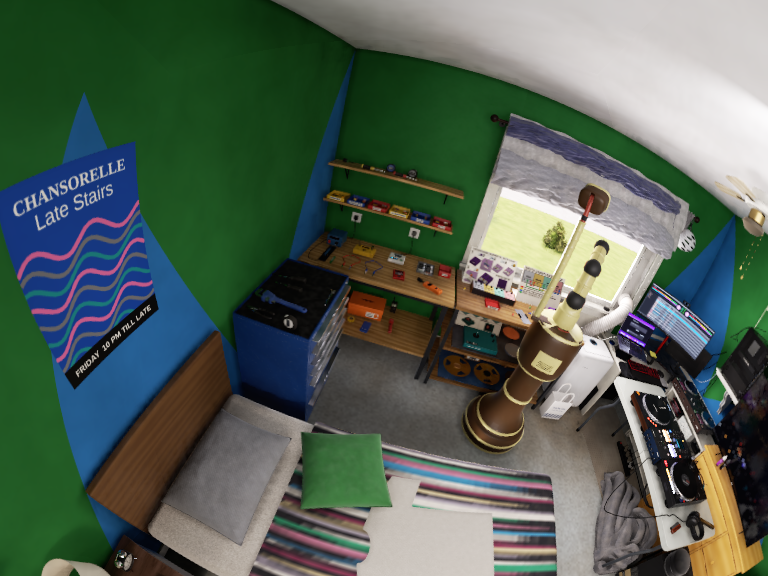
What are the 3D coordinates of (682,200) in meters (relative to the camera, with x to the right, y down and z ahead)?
(2.574, -0.754, 1.784)

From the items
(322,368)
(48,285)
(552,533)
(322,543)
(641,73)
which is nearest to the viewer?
(48,285)

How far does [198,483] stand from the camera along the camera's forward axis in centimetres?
101.9

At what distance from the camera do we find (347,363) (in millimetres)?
2724

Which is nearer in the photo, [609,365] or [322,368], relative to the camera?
[322,368]

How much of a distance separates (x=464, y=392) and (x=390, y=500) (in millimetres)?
1606

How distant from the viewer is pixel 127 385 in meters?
0.852

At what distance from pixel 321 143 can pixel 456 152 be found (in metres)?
1.024

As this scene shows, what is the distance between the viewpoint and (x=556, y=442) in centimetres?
232.6

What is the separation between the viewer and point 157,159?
2.522ft

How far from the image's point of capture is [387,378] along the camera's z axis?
2.674 metres

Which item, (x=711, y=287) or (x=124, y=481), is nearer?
(x=124, y=481)

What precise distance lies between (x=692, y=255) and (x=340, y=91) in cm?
359.1

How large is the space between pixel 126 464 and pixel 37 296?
742mm

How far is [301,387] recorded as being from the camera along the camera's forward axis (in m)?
1.740

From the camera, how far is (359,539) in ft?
3.617

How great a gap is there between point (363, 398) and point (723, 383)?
3177mm

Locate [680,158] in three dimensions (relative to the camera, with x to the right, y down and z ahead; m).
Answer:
(2.091, -0.913, 1.391)

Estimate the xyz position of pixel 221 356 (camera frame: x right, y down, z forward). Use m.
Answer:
(-0.841, 0.355, 1.464)

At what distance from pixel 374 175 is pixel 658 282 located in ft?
9.674

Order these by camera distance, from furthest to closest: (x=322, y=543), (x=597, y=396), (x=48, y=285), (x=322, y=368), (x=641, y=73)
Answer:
(x=597, y=396) → (x=322, y=368) → (x=322, y=543) → (x=641, y=73) → (x=48, y=285)

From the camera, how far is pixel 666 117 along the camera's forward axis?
2.852 ft

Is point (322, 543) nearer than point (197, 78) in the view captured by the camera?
No
